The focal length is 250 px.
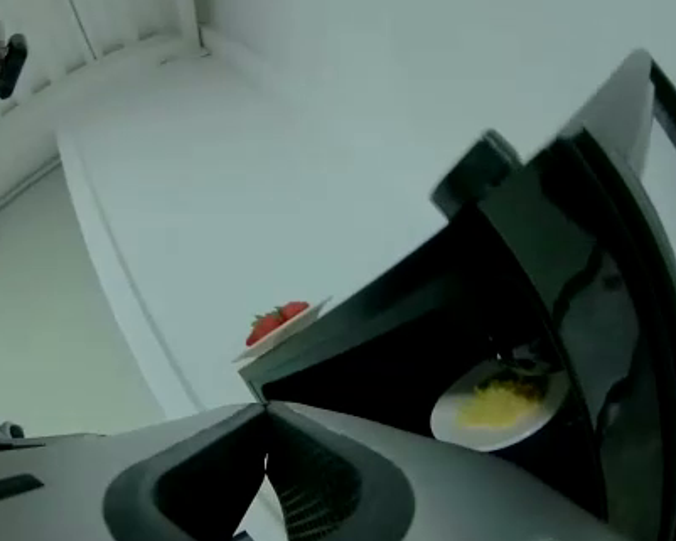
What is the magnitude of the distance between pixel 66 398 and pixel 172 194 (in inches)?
35.70

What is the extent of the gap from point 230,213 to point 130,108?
2.965ft

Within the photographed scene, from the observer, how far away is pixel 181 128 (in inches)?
36.04

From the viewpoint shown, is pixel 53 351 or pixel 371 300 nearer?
pixel 371 300

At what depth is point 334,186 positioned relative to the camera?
0.97 metres

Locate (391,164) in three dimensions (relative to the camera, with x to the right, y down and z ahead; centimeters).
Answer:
(19.8, -37.0, 88.2)

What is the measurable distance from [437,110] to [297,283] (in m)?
0.66

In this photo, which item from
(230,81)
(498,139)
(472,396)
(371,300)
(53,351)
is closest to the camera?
(498,139)

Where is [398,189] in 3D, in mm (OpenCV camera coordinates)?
(224, -290, 922)

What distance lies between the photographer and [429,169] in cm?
79.2

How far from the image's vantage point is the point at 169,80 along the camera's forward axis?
1018 mm

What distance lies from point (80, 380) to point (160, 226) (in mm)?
674

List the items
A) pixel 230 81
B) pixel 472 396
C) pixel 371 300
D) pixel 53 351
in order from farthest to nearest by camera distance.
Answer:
pixel 230 81 > pixel 53 351 > pixel 472 396 > pixel 371 300

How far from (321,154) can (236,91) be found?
59.3 centimetres

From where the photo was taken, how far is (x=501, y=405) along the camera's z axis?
8.45 inches

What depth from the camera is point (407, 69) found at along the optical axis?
642 mm

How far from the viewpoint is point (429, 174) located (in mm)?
803

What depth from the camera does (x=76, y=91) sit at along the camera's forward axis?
79.6 cm

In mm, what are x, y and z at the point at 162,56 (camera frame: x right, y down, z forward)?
(-974, -1342, 1046)

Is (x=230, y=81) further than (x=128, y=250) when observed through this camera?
Yes

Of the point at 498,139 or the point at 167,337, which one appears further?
the point at 167,337

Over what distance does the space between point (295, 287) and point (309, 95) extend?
79.1 centimetres

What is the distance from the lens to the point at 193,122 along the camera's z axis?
0.94 metres
